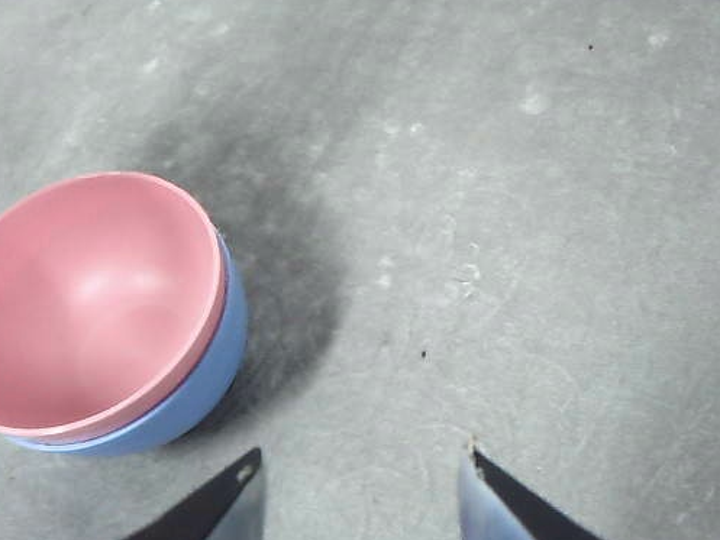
Q: How far sideways must you move the gripper to be aligned with the blue bowl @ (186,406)?
A: Maybe 8.2 centimetres to the left.
Q: how far do the fingers have to go forward to get to the blue bowl
A: 15.8 centimetres ahead.
